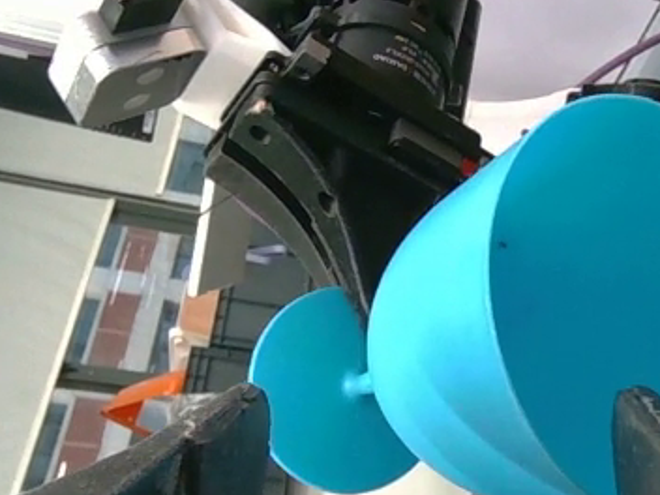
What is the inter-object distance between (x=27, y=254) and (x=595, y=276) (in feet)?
11.148

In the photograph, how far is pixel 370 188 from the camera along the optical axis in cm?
30.5

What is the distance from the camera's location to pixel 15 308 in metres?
3.220

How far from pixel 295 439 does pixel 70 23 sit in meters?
0.159

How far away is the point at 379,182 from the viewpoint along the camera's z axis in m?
0.306

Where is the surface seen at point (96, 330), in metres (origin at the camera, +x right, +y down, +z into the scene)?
(-0.852, 0.319, 3.232)

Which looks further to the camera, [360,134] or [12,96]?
[12,96]

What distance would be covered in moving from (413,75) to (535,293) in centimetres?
17.5

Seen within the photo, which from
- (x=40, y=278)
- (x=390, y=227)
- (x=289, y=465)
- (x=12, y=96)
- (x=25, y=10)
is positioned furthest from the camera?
(x=40, y=278)

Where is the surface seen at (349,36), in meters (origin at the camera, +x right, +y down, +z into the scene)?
(0.009, -0.082, 0.325)

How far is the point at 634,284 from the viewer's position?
0.538 ft

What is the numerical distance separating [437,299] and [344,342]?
0.462 ft

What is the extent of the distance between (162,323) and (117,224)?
1.608 feet

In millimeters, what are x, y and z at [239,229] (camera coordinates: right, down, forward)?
(-115, -22, 1131)

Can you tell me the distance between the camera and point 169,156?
3667 mm

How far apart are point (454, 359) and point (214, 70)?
19.4 centimetres

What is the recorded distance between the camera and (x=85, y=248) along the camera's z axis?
3.414 meters

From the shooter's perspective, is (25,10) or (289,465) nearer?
(289,465)

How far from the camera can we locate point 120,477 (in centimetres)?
9.9

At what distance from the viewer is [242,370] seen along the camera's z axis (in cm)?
268.9

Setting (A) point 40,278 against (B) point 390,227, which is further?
(A) point 40,278

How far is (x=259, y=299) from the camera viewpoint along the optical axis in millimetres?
2822

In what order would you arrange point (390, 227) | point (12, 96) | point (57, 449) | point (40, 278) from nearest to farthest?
1. point (390, 227)
2. point (12, 96)
3. point (57, 449)
4. point (40, 278)
